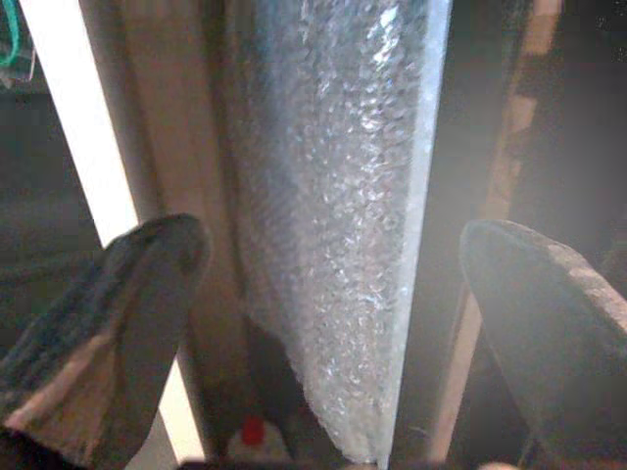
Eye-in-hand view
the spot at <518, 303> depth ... 8 cm.
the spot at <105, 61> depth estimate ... 17 cm.
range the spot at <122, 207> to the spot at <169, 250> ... 12 cm.
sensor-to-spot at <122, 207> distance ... 18 cm.
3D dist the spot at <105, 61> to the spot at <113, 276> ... 14 cm.
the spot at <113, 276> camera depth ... 7 cm.
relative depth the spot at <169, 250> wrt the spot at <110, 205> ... -10 cm.
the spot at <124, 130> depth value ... 18 cm.
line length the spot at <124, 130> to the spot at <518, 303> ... 17 cm.
